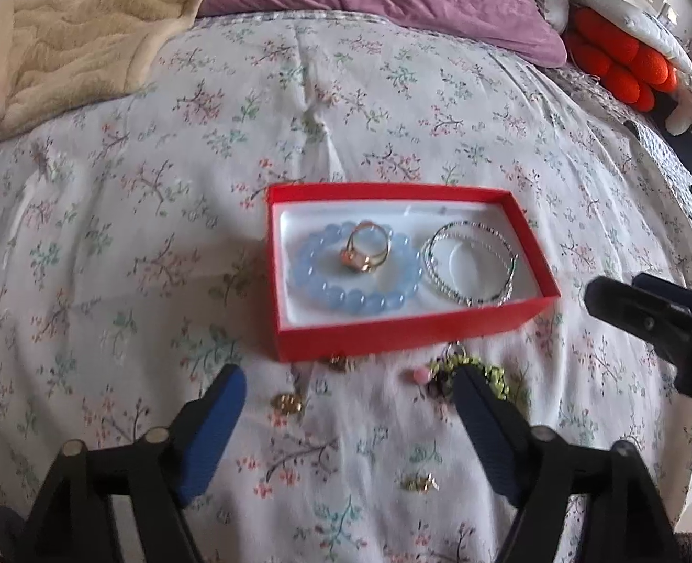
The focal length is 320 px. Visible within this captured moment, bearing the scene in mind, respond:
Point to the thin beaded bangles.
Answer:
[470,262]

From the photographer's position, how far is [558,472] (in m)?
0.05

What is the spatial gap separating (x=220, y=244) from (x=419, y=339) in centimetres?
14.9

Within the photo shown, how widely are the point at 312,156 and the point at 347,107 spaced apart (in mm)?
80

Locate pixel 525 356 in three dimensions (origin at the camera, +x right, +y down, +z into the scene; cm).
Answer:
(13.6, 5.7, 21.3)

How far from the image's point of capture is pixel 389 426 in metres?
0.18

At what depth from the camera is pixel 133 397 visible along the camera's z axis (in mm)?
160

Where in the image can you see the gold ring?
(368, 251)

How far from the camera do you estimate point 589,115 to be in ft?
1.40

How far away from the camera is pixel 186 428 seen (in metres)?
0.07

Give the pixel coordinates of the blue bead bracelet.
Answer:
(358, 274)

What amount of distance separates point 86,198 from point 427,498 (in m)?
0.38

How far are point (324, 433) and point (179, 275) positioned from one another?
138mm

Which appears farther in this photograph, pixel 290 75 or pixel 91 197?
pixel 290 75

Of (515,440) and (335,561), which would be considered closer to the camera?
(515,440)

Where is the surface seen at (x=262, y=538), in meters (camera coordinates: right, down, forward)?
(-0.047, 0.142, 0.132)

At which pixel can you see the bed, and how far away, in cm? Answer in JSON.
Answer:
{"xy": [99, 249], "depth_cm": 20.2}

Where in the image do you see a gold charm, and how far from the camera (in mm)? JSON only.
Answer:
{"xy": [288, 402], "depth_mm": 178}

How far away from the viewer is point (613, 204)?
0.33m

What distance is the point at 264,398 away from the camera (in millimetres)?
176

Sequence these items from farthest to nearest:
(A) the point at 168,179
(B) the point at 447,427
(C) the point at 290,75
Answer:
(C) the point at 290,75, (A) the point at 168,179, (B) the point at 447,427

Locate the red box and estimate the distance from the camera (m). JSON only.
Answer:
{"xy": [402, 330], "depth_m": 0.167}

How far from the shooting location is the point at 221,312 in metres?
0.19
